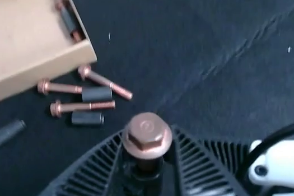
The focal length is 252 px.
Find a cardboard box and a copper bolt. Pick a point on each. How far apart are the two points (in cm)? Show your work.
Cardboard box: at (35, 66), depth ≈ 27.7 cm
Copper bolt: at (147, 133), depth ≈ 10.8 cm
Difference in the image plane ≈ 14.3 cm
Depth difference = 27.7 − 10.8 = 16.9 cm
Total distance = √(difference in the image plane² + depth difference²) = √(14.3² + 16.9²) = 22.1 cm
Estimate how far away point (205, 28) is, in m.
0.346
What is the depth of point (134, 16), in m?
0.357
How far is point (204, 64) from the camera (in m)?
0.326
